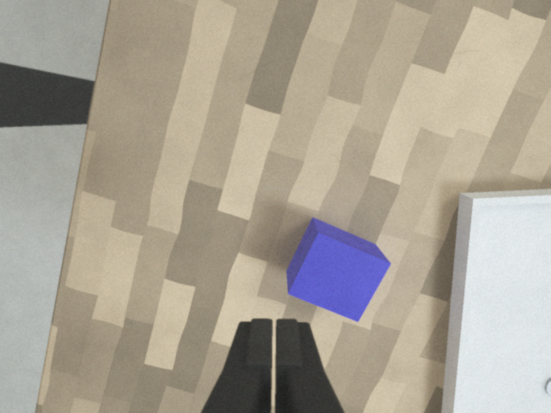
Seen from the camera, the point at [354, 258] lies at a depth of 197 mm.
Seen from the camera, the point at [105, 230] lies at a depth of 226 mm.
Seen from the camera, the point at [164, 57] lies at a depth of 201 mm.
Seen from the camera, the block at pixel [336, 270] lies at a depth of 199 mm.
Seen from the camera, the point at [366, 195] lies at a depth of 221 mm.
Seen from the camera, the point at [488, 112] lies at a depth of 208 mm.
